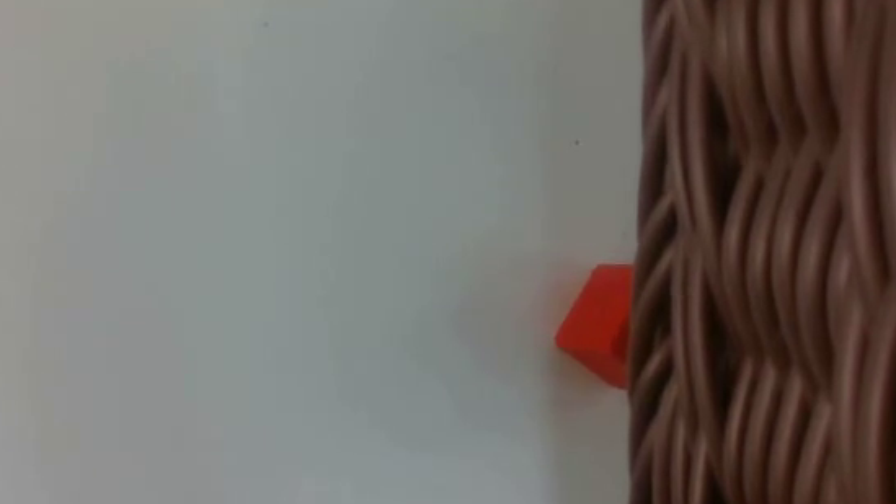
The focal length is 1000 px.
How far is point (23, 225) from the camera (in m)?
0.26
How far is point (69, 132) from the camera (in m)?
0.26
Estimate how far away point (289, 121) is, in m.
0.28
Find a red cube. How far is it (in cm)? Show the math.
Position in the image: (599, 325)
Endpoints: (591, 373), (596, 268)
Size in pixels = √((596 - 591)² + (373 - 268)²) = 105 px
Physical size ≈ 3.3 cm
Distance = focal length · physical size / size in pixels = 1000 · 3.3 / 105 = 31.4 cm
